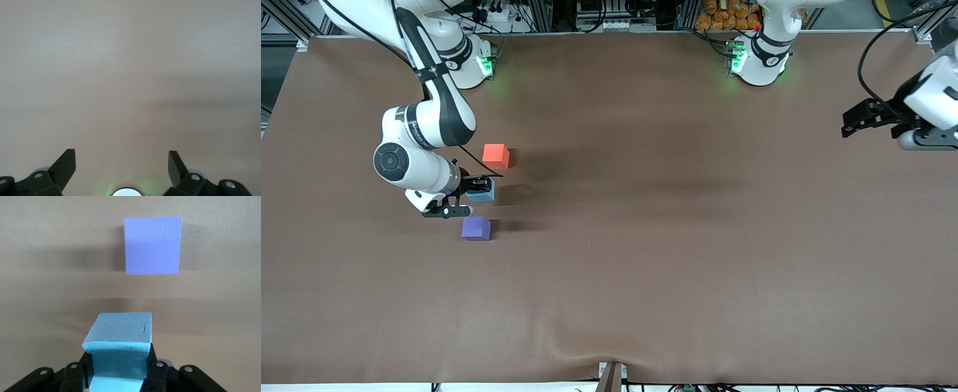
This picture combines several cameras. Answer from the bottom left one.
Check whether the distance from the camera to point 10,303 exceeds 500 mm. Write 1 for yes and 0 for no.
0
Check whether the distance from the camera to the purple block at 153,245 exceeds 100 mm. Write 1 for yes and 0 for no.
1
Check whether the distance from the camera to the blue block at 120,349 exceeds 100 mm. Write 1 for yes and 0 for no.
1
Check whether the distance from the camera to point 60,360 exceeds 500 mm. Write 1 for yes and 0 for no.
0
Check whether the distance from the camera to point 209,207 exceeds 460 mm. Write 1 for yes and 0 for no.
0
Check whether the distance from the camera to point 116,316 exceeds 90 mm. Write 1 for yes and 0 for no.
1
